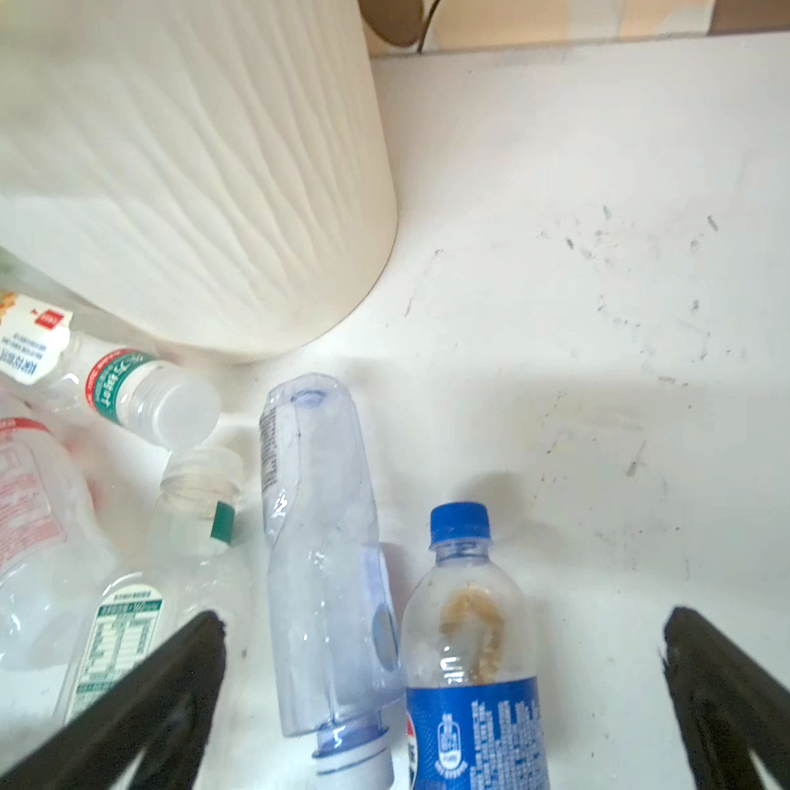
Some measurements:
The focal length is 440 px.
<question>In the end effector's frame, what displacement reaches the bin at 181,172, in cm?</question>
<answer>10.7 cm left, 7.9 cm up and 13.8 cm forward.</answer>
